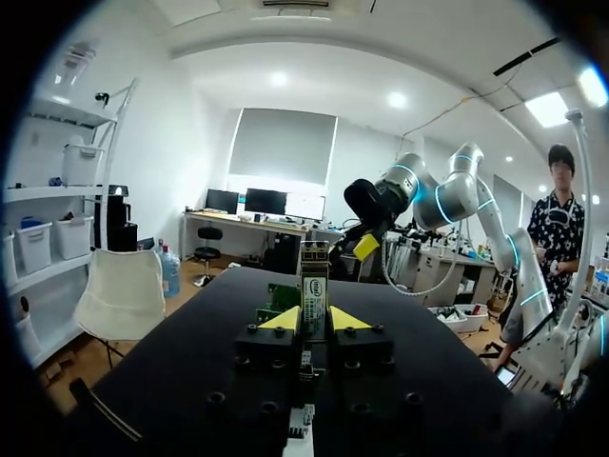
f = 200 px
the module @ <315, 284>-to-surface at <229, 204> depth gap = 2.89m
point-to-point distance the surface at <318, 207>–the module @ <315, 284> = 2.80m
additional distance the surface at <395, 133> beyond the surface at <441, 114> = 1.07m
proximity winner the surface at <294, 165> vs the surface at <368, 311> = The surface at <368, 311>
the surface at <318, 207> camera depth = 2.89m
